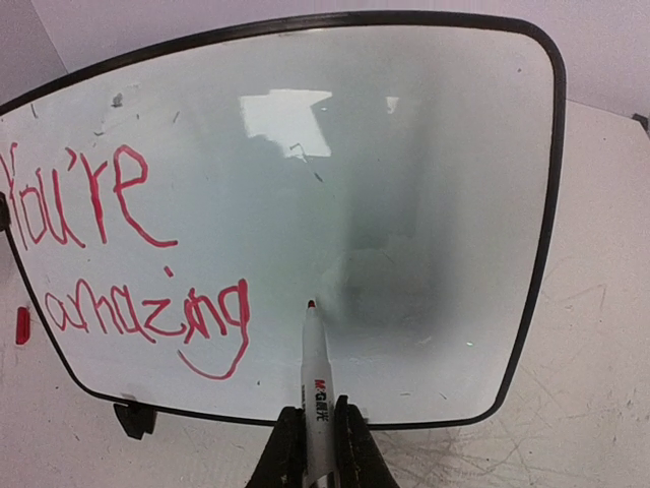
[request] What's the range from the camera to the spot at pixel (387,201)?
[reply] About 13.6 centimetres.
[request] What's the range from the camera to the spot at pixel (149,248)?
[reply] About 15.6 centimetres.
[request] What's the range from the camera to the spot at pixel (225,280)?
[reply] About 15.9 centimetres.
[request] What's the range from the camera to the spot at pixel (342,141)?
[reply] About 12.7 centimetres.
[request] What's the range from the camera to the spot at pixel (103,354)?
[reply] About 19.3 centimetres.
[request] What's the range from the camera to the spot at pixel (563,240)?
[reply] About 27.0 centimetres.
